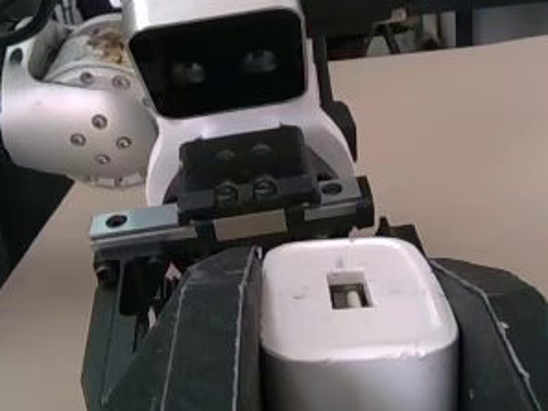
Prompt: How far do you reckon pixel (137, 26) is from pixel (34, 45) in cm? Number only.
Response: 15.6

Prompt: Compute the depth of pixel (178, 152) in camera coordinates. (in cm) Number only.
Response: 21.1

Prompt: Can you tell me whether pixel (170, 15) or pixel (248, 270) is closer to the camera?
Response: pixel (248, 270)

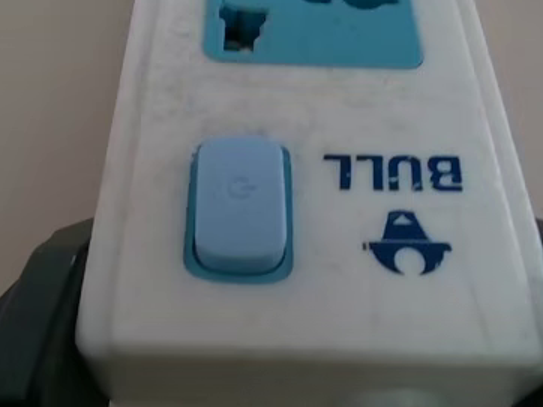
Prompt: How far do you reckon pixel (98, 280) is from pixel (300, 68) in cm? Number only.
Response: 4.2

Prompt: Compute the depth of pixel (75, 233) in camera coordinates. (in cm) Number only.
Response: 8.4

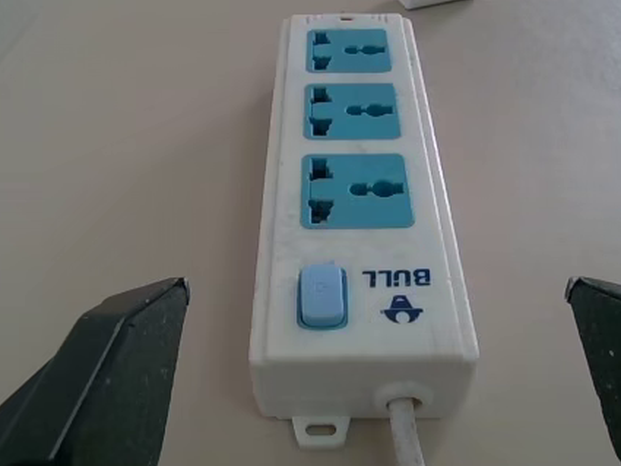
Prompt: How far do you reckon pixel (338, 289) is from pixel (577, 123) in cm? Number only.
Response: 16.4

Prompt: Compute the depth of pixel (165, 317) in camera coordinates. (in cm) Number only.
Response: 9.3

